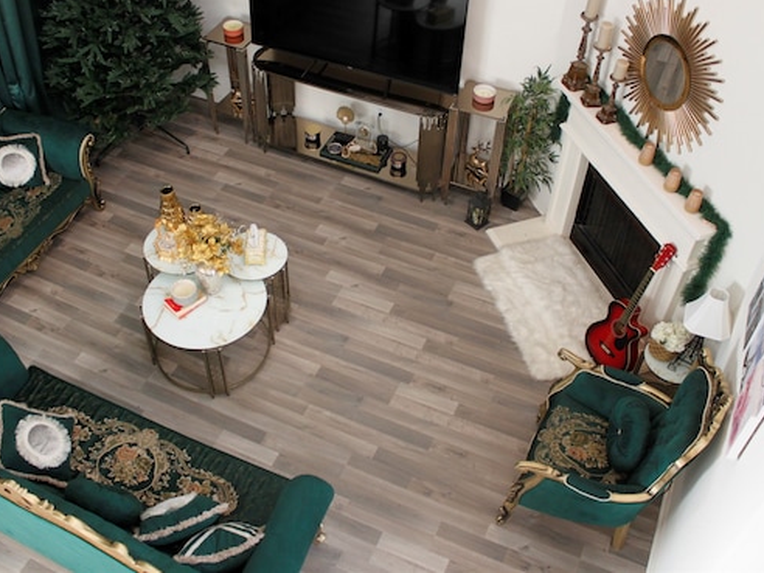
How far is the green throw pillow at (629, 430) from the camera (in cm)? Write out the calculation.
Edge pixels: (634, 396), (620, 472)
True size ≈ 32.3 cm
Size in pixels = √((634 - 620)² + (472 - 396)²) = 77 px
Focal length ≈ 760 px
Depth = focal length · true size / size in pixels = 760 · 32.3 / 77 = 318.8 cm
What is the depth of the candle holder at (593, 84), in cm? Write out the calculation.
Edge pixels: (598, 50), (591, 107)
True size ≈ 32.1 cm
Size in pixels = √((598 - 591)² + (107 - 50)²) = 57 px
Depth = focal length · true size / size in pixels = 760 · 32.1 / 57 = 428.0 cm
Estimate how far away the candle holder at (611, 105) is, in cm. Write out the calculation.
Edge pixels: (613, 79), (605, 124)
True size ≈ 24.9 cm
Size in pixels = √((613 - 605)² + (124 - 79)²) = 46 px
Depth = focal length · true size / size in pixels = 760 · 24.9 / 46 = 411.4 cm
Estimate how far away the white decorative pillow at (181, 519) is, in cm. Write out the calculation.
Edge pixels: (135, 537), (228, 504)
True size ≈ 36.3 cm
Size in pixels = √((228 - 135)² + (537 - 504)²) = 99 px
Depth = focal length · true size / size in pixels = 760 · 36.3 / 99 = 278.7 cm
